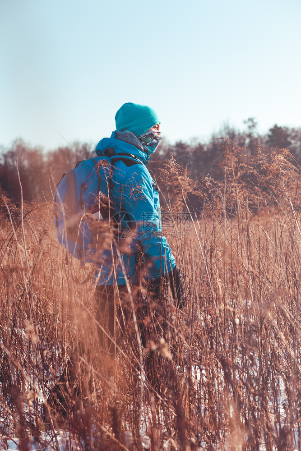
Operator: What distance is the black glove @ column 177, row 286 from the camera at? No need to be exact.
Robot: 206 centimeters
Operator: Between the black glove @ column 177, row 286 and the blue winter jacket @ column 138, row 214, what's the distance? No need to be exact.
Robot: 46 centimeters
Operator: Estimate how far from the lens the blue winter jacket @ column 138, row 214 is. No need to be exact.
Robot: 195 centimeters
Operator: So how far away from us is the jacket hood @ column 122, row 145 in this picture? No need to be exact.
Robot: 213 centimeters
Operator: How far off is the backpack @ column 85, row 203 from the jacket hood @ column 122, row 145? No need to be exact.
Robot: 47 centimeters
